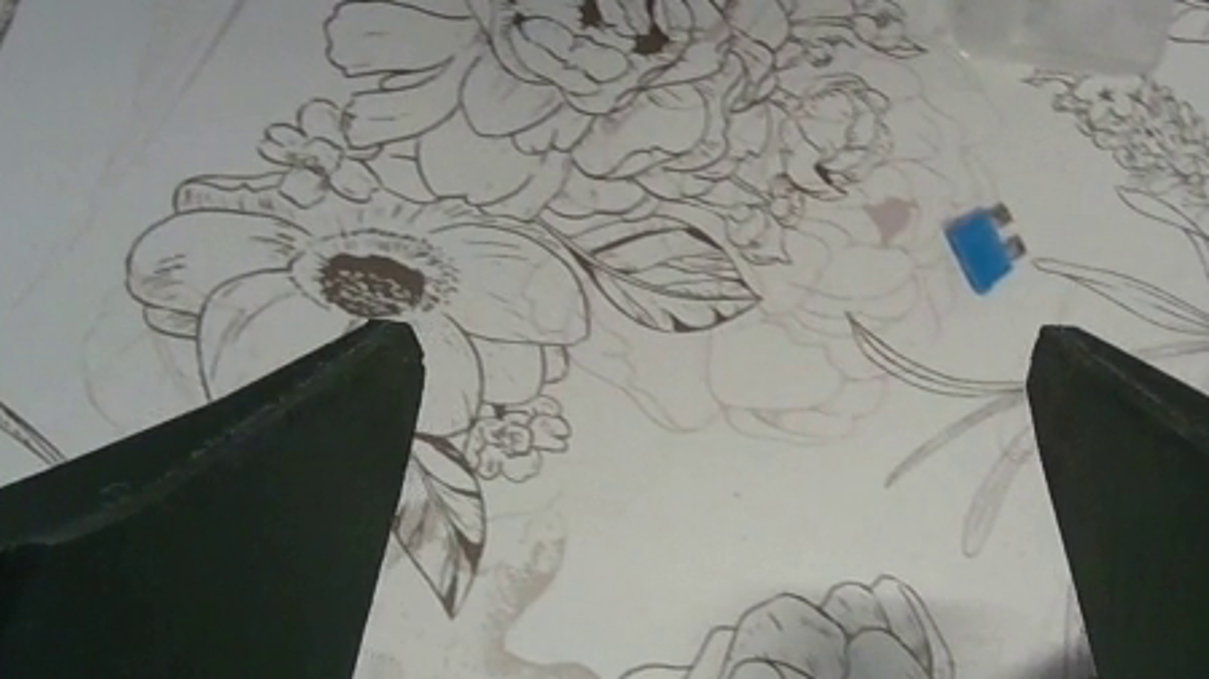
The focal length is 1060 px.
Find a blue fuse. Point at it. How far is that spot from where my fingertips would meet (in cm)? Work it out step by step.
Where the fingertips would meet: pixel (690, 345), depth ≈ 15.0 cm
Blue fuse: pixel (981, 240), depth ≈ 28.2 cm
Ahead = object depth - fingertip depth = 28.2 - 15.0 = 13.2 cm
Right of the fingertips ≈ 7.2 cm
Down from the fingertips ≈ -1.2 cm
Straight-line distance = √(ahead² + right² + down²) = √(13.2² + 7.2² + (-1.2)²) = 15.1 cm
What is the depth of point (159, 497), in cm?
8.5
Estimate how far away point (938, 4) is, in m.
0.273
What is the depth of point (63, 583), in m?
0.072
